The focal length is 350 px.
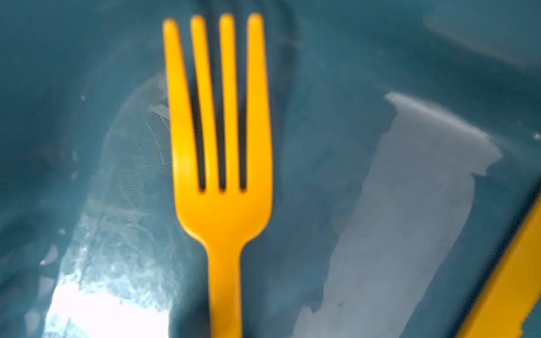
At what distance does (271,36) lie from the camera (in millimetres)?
74

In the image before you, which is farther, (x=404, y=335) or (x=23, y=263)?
(x=404, y=335)

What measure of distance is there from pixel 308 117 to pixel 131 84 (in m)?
0.039

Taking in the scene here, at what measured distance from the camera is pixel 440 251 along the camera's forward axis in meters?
0.093

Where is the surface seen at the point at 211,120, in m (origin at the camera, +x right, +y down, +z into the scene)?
(-0.013, -0.010, 0.075)

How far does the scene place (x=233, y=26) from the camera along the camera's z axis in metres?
0.071

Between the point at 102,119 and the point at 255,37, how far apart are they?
3.7cm

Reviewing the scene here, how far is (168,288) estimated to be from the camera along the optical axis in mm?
89

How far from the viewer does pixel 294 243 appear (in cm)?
8.9

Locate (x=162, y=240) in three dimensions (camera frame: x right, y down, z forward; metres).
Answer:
(-0.027, 0.017, 0.085)

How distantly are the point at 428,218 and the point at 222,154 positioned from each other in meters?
0.050

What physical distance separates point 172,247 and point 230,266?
0.050 feet

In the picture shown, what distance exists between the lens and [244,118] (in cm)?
7.7

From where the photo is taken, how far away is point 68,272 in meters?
0.084

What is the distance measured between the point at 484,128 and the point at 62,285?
106mm

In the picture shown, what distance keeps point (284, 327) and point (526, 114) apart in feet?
0.231

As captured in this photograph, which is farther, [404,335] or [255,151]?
[404,335]

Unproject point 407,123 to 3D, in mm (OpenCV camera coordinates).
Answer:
(29, -9, 83)

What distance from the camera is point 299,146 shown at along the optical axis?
0.082m

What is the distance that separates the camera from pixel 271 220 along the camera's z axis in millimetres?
87
